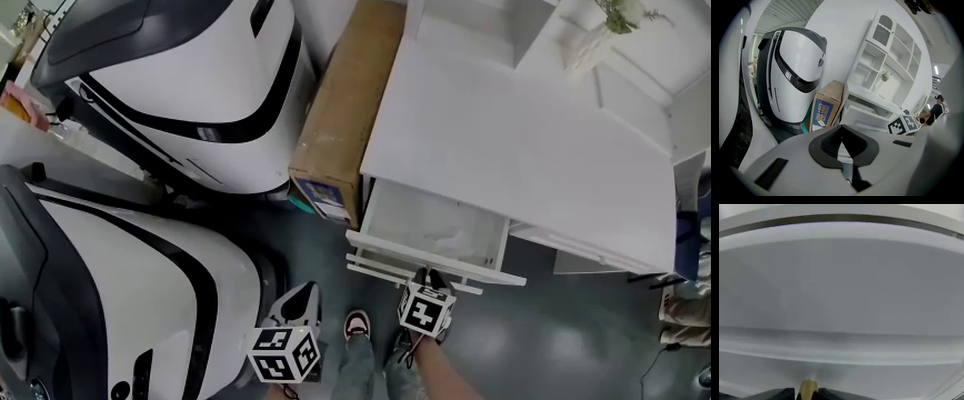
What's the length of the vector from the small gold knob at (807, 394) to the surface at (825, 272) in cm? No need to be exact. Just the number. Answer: 9
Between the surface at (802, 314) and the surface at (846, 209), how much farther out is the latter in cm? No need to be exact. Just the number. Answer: 7
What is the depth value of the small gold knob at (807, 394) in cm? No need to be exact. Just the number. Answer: 9
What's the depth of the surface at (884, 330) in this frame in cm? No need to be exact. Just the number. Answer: 8
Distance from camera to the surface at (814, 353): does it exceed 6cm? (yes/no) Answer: yes
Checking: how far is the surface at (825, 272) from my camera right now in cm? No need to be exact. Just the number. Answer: 6
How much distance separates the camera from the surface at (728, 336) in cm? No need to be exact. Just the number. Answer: 8
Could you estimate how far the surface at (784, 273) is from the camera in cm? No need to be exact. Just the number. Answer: 6
